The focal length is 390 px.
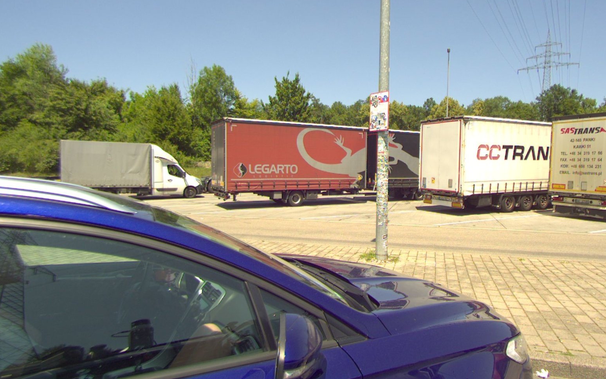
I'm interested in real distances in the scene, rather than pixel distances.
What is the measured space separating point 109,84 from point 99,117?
7.54m

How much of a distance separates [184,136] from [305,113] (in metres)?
14.2

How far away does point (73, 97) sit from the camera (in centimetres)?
3720

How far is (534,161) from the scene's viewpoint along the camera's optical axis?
1752 centimetres

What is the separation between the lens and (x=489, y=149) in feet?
53.0

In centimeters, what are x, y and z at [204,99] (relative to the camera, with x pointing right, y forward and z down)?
(-1014, 4098, -902)

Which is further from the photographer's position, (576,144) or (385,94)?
(576,144)

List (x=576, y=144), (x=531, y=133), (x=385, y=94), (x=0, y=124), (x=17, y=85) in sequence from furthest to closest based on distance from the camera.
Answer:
1. (x=17, y=85)
2. (x=0, y=124)
3. (x=531, y=133)
4. (x=576, y=144)
5. (x=385, y=94)

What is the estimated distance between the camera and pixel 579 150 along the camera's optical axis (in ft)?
47.3

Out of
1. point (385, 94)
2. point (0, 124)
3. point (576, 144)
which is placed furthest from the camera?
point (0, 124)

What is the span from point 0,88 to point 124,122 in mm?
13092

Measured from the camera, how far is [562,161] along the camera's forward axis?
49.6 ft

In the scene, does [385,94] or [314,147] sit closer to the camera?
[385,94]

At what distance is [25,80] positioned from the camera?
137ft

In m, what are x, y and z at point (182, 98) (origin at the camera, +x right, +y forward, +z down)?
(-14.06, 46.42, -10.26)

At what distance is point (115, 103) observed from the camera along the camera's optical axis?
45936 mm

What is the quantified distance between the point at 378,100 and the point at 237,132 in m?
12.2

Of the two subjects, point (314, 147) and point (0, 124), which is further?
point (0, 124)

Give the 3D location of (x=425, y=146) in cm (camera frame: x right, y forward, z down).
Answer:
(555, 1707, -187)

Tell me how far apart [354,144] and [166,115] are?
24088mm

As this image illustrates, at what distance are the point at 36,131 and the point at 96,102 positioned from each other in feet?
20.1

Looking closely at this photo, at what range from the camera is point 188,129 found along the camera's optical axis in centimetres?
4067

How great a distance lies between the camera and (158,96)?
38.2m
